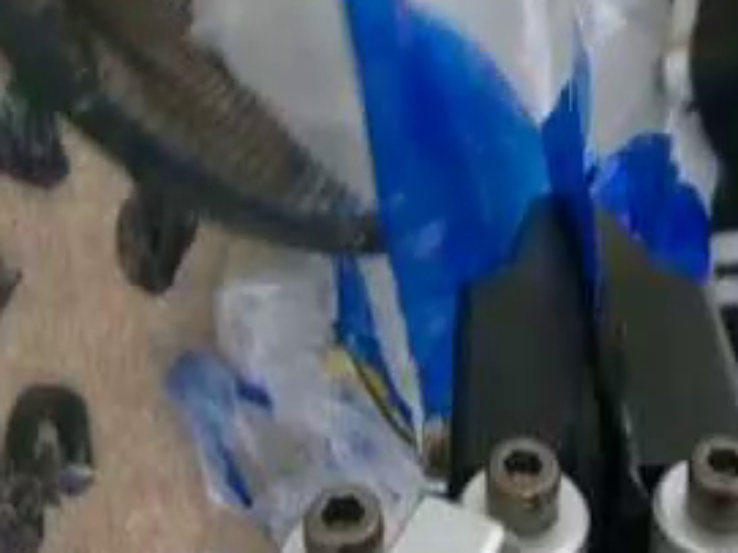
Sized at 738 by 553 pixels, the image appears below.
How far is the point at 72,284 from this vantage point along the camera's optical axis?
0.610 meters

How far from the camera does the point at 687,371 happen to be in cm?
10.2

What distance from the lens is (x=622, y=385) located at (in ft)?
0.334

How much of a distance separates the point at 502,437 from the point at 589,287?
3.0 cm

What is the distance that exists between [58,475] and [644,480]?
1.795 feet

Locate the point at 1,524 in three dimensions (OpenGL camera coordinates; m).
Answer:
(-0.212, -0.108, -0.554)

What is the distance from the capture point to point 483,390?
103 millimetres

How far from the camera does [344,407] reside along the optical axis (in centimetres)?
66.3

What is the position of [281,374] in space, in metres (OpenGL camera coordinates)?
(-0.061, -0.054, -0.672)

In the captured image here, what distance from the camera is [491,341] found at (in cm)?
10.9

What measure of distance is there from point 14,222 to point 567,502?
0.548m

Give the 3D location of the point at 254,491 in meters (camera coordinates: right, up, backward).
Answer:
(-0.082, -0.121, -0.687)

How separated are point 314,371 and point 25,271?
7.91 inches

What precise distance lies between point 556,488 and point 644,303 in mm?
33

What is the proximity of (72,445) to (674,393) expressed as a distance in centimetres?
54.7

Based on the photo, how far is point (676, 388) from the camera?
10.0 cm

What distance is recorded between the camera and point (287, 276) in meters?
0.679

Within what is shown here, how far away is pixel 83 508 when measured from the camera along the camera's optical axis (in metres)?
0.598
